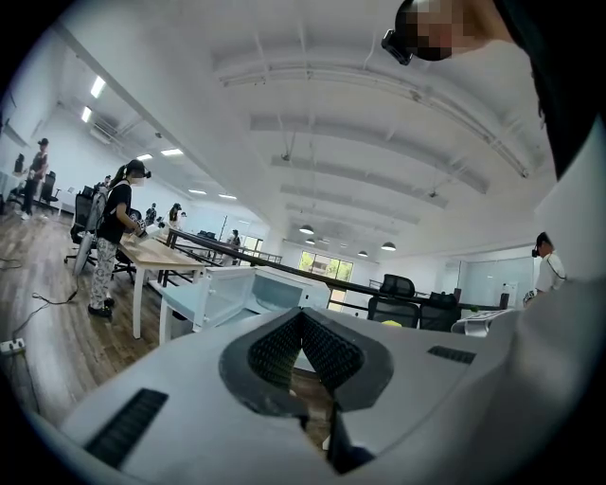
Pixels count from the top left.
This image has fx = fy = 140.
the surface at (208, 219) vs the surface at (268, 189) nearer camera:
surface at (268, 189)
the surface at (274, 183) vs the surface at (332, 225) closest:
surface at (274, 183)
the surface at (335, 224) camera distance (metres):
6.6
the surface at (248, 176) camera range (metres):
3.4
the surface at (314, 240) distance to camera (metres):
6.6
